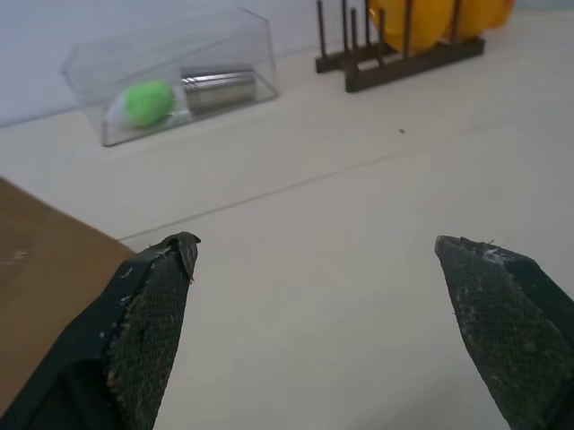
larger camera distance the spot at pixel (143, 107) or the spot at pixel (409, 129): the spot at pixel (143, 107)
the spot at pixel (417, 48) depth estimate: 462 mm
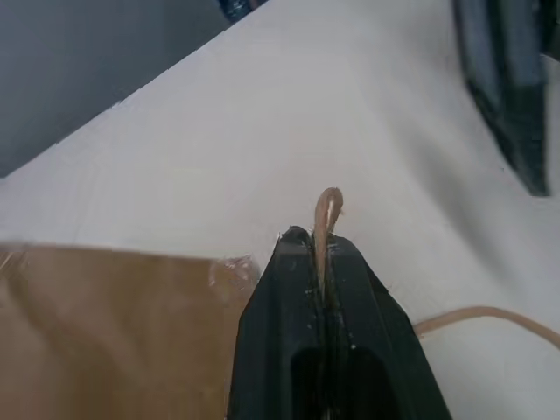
larger camera distance the spot at pixel (413, 126) or the spot at pixel (306, 259): the spot at pixel (413, 126)
the spot at pixel (430, 135) depth estimate: 188 mm
